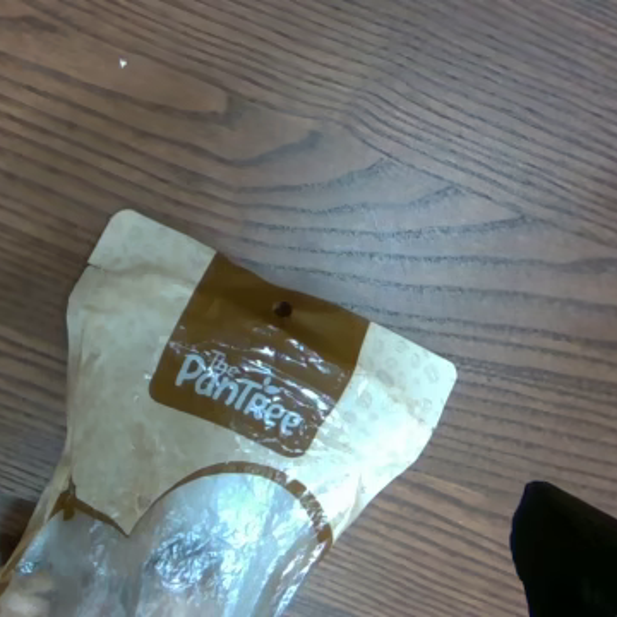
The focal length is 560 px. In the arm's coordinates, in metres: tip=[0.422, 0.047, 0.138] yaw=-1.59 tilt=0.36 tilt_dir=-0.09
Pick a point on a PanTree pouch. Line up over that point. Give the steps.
PanTree pouch: pixel (254, 403)
Going straight down, the gripper lands at: (233, 367)
Error right in the picture ≈ 0.008 m
Error up in the picture ≈ -0.015 m
Picture right, in the arm's axes = (cos(yaw), sin(yaw)) = (cos(-1.59), sin(-1.59)) = (-0.019, -1.000)
Picture up, in the arm's axes = (-sin(yaw), cos(yaw)) = (1.000, -0.019)
Move = error right × picture right + error up × picture up = 0.008 × (-0.019, -1.000) + (-0.015) × (1.000, -0.019) = (-0.015, -0.008) m
Target = tip + move = (0.422, 0.047) + (-0.015, -0.008) = (0.407, 0.039) m
Length of the move = √((-0.015)² + (-0.008)²) = 0.017 m
Lined up already (within 0.02 m)? 0.017 < 0.02, so yes
